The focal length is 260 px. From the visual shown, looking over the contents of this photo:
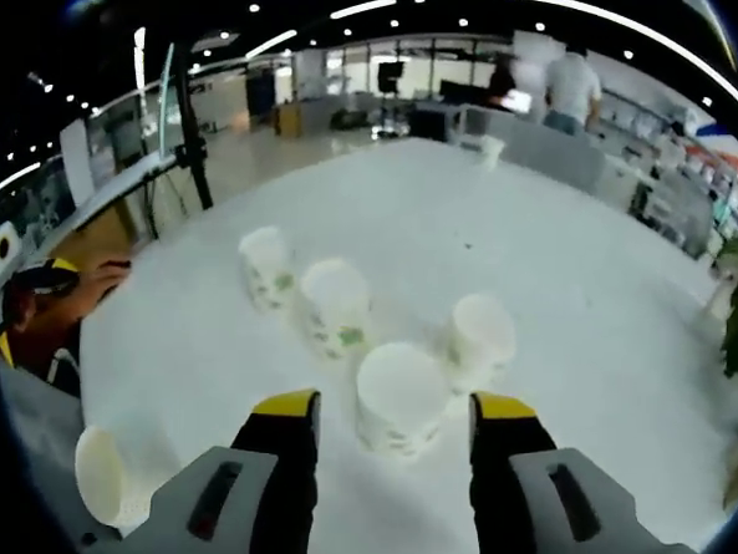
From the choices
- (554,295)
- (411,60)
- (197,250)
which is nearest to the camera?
(554,295)

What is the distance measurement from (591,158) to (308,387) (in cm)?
102.0

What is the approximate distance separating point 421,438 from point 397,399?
3.9 cm

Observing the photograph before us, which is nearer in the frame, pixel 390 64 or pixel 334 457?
pixel 334 457

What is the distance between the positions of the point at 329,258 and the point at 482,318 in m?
0.236

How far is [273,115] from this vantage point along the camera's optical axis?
14.939ft

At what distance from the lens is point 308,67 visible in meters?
3.989

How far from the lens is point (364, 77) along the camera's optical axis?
4.199 metres

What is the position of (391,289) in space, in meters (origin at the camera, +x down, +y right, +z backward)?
(0.015, 0.026, -0.309)

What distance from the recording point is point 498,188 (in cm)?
56.1

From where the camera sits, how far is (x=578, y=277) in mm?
316

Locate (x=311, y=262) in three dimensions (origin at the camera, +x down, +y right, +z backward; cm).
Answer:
(-2.0, -7.8, -35.3)

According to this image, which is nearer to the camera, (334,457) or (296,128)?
(334,457)

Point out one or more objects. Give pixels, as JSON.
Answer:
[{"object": "upright cup", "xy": [105, 473]}]

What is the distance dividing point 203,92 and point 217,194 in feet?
11.125

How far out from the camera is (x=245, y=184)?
9.590 ft

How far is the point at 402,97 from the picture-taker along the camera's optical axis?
430.8 cm

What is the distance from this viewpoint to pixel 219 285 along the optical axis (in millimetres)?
323
